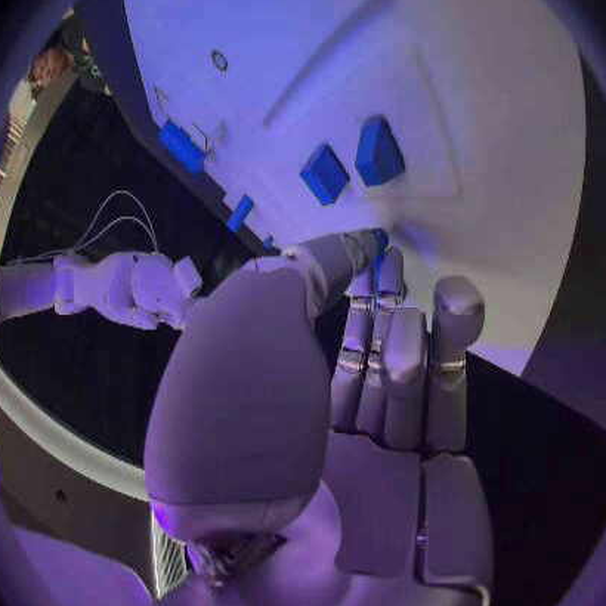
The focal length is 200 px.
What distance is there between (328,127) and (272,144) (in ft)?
0.188

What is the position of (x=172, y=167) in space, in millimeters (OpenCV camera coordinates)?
(-406, -337, 493)

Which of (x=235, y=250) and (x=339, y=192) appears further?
(x=235, y=250)

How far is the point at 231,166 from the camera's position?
0.204m

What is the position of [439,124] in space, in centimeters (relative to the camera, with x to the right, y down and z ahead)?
(4.8, -5.2, 5.0)

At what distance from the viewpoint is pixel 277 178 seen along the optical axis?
16.3 centimetres

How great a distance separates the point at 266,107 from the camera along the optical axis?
95 millimetres

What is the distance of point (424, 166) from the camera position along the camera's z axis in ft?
0.219

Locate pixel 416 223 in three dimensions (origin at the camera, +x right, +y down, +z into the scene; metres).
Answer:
(0.064, -0.037, 0.100)

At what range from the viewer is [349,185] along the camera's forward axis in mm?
109

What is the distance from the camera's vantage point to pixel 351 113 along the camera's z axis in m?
0.072

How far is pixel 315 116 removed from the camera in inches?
3.35

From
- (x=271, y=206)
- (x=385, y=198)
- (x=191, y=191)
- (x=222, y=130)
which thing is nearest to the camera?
(x=385, y=198)

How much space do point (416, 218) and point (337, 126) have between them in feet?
0.187

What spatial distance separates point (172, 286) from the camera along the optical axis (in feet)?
0.985

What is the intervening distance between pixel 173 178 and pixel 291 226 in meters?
0.552

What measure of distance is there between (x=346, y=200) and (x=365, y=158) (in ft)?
0.202

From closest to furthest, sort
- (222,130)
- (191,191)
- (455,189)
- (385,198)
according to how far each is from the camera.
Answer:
(455,189), (385,198), (222,130), (191,191)

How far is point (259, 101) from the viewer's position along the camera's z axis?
0.094 metres

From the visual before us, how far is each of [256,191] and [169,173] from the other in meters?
0.527

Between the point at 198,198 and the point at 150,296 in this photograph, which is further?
the point at 198,198
